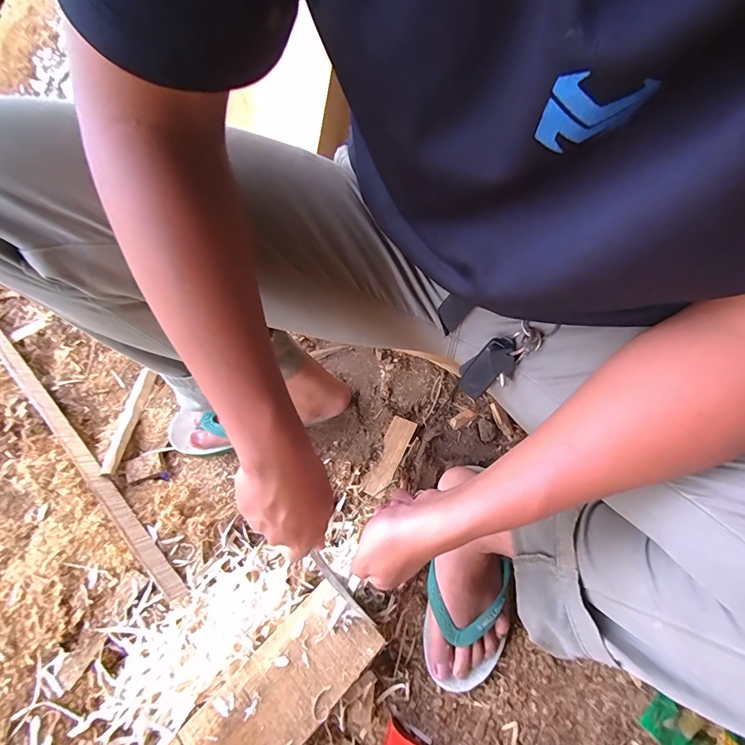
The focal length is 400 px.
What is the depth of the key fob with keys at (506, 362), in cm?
38.4
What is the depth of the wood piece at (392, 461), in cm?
59.5
